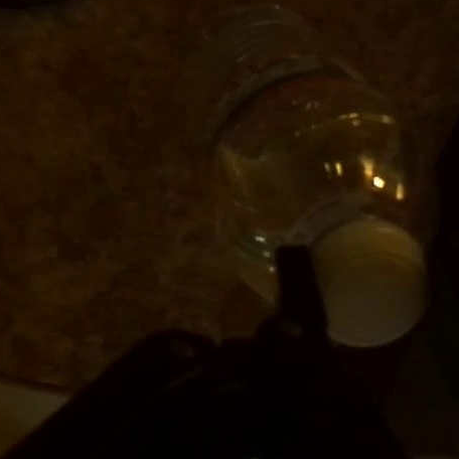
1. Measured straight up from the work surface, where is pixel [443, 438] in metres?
It's 0.068 m up.
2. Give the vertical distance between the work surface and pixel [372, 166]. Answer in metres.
Its height is 0.162 m.
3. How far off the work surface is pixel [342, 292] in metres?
Its height is 0.198 m.
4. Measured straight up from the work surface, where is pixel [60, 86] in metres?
It's 0.000 m up.
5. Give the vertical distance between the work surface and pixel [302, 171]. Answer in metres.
It's 0.160 m up.
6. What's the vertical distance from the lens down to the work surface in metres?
It's 0.326 m up.
